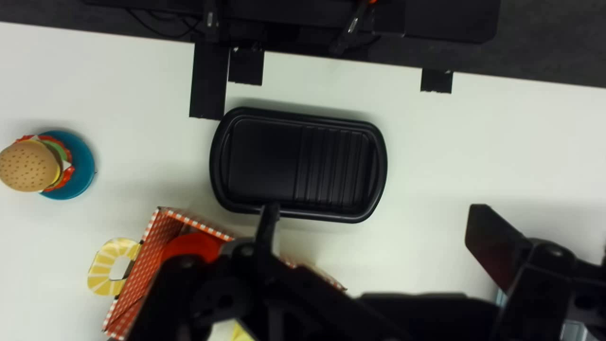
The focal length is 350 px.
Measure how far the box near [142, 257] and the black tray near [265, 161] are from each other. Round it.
Approximately 21 centimeters
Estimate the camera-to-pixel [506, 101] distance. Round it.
Approximately 54 centimeters
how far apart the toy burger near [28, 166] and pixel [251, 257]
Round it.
Approximately 47 centimeters
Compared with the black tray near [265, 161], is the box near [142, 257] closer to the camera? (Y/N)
Y
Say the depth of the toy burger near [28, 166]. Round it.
Approximately 44 centimeters
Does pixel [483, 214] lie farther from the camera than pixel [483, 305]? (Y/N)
Y
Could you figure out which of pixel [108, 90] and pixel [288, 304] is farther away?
Pixel [108, 90]
